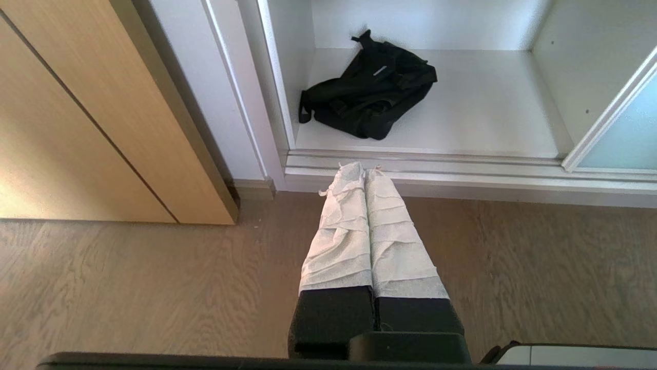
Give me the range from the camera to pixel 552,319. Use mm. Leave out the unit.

723

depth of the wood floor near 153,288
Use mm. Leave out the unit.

804

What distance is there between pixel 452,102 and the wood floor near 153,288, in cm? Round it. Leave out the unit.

98

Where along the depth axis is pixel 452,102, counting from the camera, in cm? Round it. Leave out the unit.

102

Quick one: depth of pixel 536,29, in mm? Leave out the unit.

1097

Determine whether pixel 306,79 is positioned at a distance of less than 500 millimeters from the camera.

no

